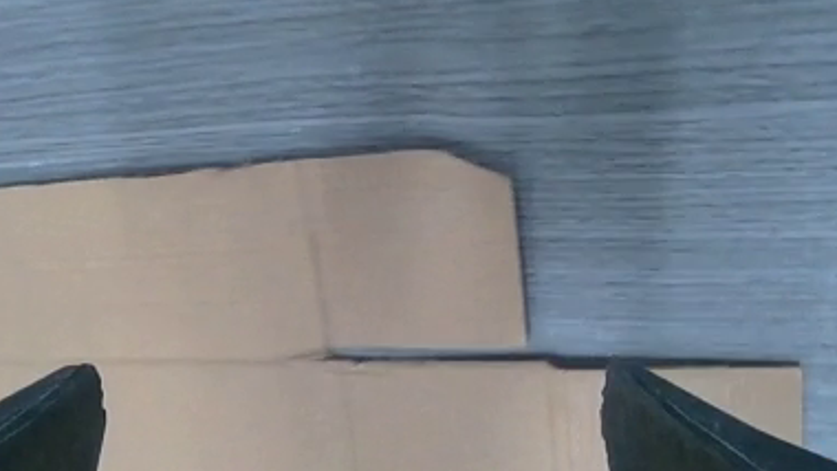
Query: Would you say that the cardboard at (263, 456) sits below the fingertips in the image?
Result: Yes.
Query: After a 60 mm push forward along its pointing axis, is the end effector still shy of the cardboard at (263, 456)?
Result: No.
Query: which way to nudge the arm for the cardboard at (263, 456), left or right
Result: left
